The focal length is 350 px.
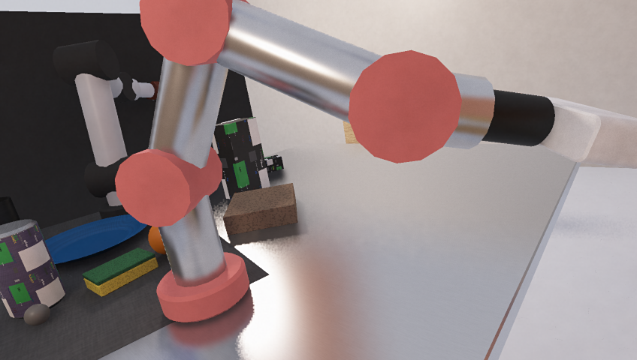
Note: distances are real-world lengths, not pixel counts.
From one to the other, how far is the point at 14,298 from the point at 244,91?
1.23 metres

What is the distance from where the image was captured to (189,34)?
12.37 inches

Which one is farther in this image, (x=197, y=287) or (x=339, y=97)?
(x=197, y=287)

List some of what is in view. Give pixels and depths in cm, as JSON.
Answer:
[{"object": "plate", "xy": [92, 238], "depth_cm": 72.1}, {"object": "can", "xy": [27, 269], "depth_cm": 46.1}, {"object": "ball", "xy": [37, 314], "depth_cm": 44.1}, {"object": "box", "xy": [261, 209], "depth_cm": 63.3}]

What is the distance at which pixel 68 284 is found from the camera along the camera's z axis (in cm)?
54.8

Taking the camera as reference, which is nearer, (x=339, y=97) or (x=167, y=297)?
(x=339, y=97)

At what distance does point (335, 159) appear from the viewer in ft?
3.52

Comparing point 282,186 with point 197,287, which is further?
point 282,186

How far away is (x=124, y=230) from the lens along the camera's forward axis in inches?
29.07

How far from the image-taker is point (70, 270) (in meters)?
0.60

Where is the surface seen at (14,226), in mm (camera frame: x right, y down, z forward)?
(-409, 62, 469)

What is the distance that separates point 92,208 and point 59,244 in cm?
48.7

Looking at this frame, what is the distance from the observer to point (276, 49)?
0.982 feet

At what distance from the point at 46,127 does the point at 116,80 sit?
0.30 meters

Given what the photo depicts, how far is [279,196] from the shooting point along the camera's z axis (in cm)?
69.1

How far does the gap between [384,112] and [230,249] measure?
0.41 metres

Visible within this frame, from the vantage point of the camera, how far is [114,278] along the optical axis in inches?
19.83

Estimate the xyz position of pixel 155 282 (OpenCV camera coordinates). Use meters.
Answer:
(-0.240, 0.150, 0.511)
